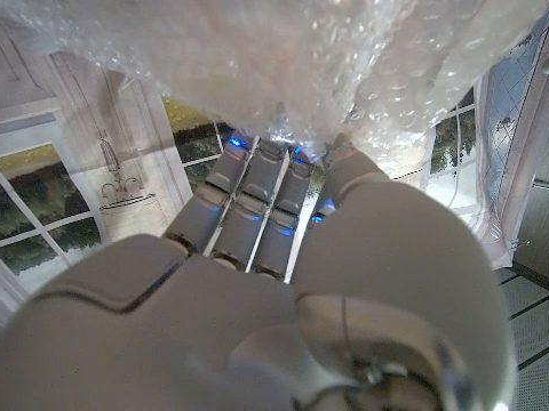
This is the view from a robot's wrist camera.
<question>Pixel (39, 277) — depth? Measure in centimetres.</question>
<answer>48.1 cm</answer>
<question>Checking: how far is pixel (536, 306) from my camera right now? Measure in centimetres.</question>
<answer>146.4 cm</answer>
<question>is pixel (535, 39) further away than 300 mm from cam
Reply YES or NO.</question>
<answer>YES</answer>
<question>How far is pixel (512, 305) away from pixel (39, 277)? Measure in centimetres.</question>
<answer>216.8 cm</answer>
